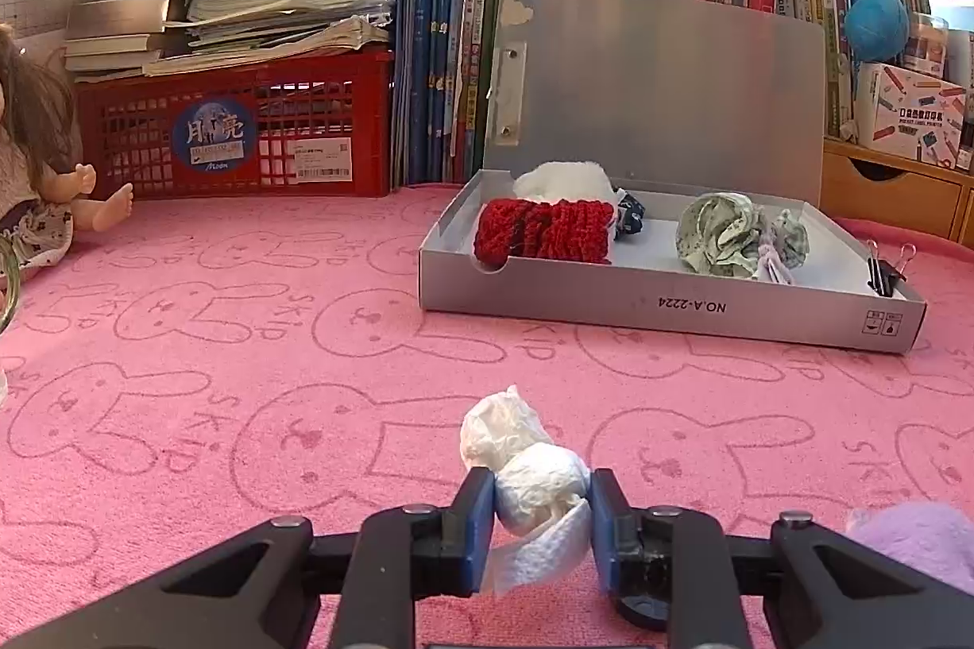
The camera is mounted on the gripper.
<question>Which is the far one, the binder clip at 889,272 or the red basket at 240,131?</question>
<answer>red basket</answer>
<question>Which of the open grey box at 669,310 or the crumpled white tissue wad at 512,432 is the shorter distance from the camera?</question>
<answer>crumpled white tissue wad</answer>
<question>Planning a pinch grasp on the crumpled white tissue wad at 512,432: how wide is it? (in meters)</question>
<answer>0.023</answer>
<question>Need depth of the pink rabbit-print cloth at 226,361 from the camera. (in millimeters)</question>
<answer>260</answer>
